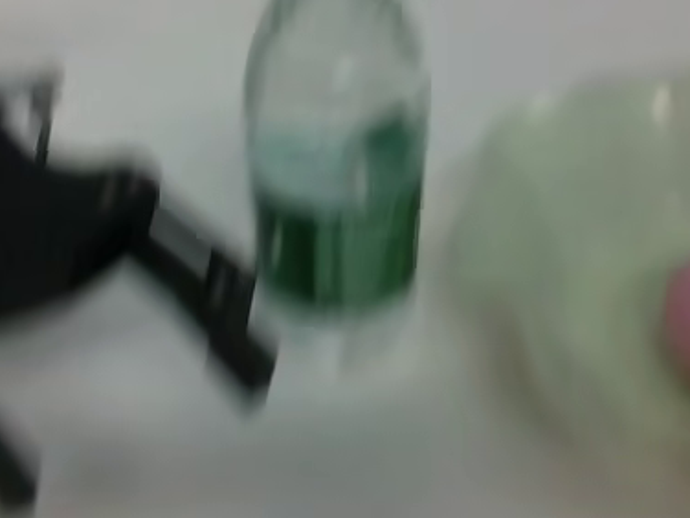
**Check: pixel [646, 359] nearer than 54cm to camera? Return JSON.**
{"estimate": true}

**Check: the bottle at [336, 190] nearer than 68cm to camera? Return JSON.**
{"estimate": true}

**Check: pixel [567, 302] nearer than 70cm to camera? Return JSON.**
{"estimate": true}

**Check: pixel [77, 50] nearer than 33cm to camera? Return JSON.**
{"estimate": false}

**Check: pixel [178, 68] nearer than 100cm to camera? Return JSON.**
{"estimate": true}

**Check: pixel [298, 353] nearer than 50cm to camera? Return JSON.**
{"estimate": true}

